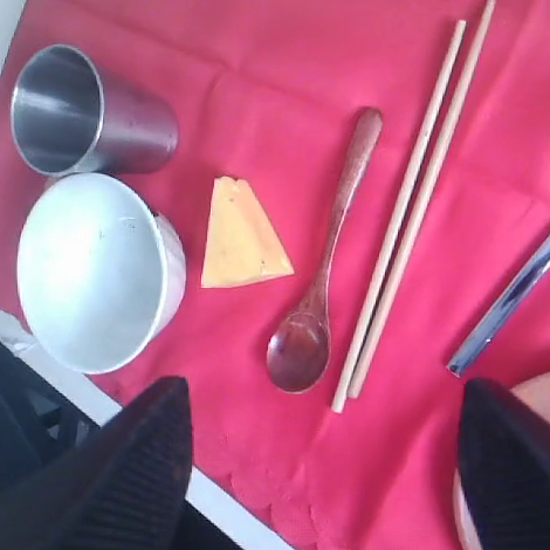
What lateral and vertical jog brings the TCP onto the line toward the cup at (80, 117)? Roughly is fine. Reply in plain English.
Shift 17 centimeters left and 2 centimeters up.
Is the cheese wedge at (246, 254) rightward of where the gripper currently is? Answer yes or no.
no
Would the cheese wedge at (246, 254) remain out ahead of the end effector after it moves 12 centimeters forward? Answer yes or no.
yes
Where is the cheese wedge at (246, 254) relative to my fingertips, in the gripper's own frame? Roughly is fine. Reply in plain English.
It's 5 centimeters left, 5 centimeters down and 23 centimeters forward.
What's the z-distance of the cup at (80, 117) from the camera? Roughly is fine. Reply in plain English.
40 centimeters from the camera.
